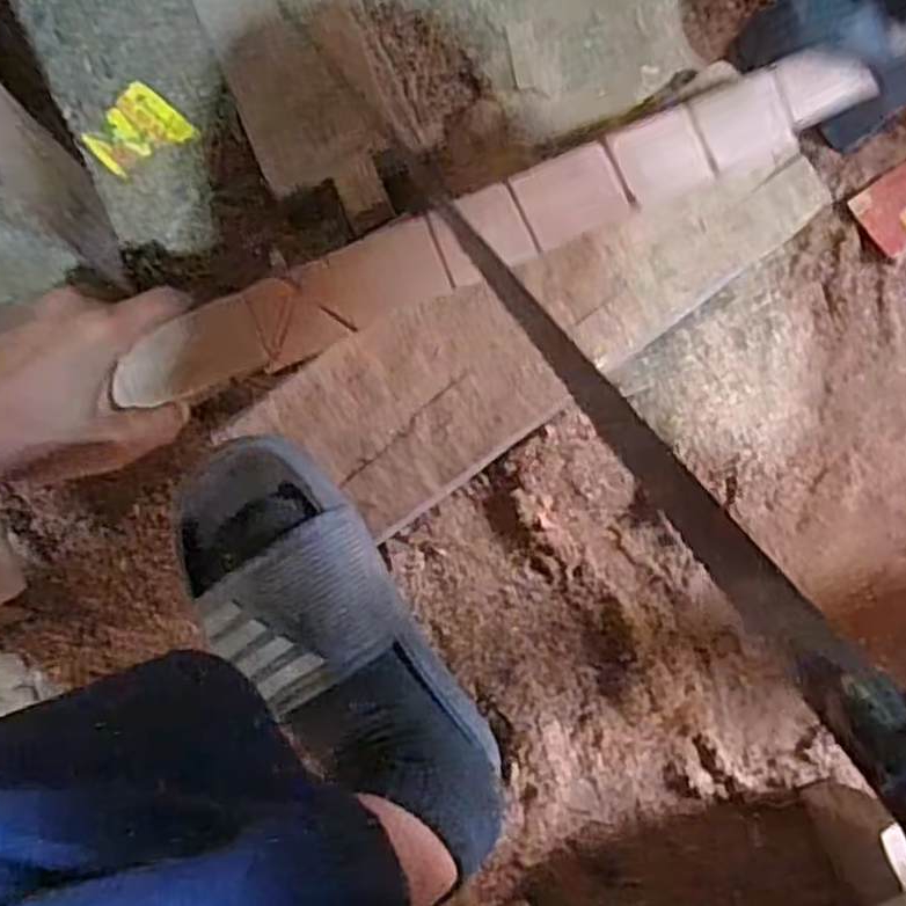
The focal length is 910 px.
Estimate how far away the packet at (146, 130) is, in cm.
62.6
